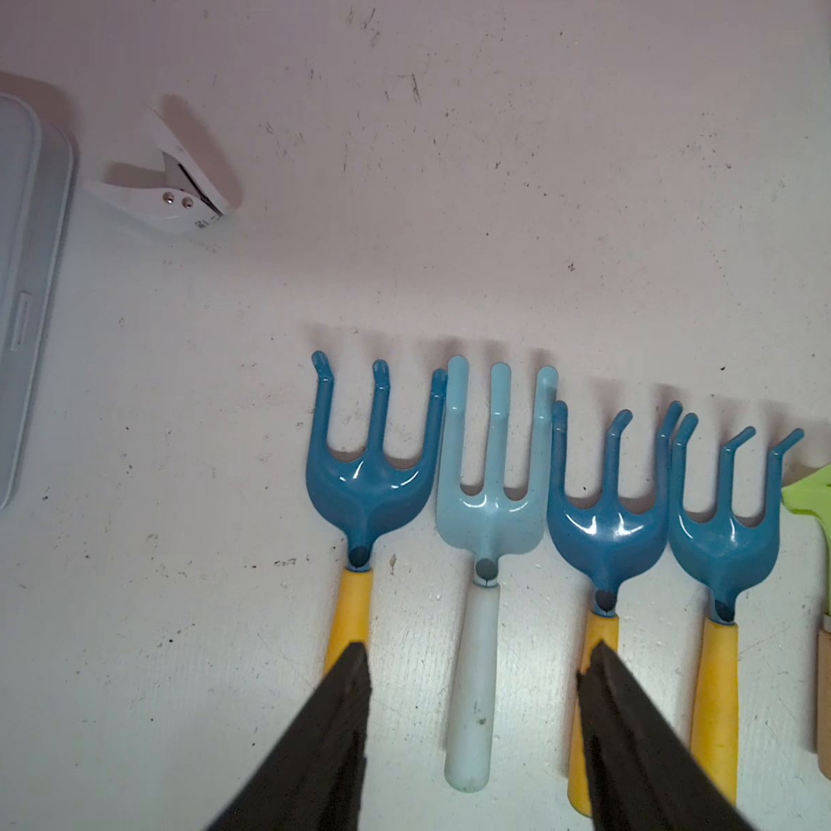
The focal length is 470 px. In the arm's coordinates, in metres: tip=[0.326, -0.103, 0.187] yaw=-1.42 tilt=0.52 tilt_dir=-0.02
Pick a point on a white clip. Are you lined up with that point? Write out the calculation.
White clip: at (175, 188)
Where the gripper would land: (443, 519)
Gap right in the picture ≈ -0.137 m
Gap up in the picture ≈ 0.161 m
Picture right, in the arm's axes = (cos(yaw), sin(yaw)) = (cos(-1.42), sin(-1.42)) = (0.150, -0.989)
Picture up, in the arm's axes = (-sin(yaw), cos(yaw)) = (0.989, 0.150)
Move = gap right · picture right + gap up · picture up = -0.137 · (0.150, -0.989) + 0.161 · (0.989, 0.150) = (0.139, 0.160) m
Goal = tip + move = (0.326, -0.103) + (0.139, 0.160) = (0.465, 0.057) m
Distance to move = √(0.139² + 0.160²) = 0.212 m
Lined up (within 0.02 m)? 0.212 ≥ 0.02, so no
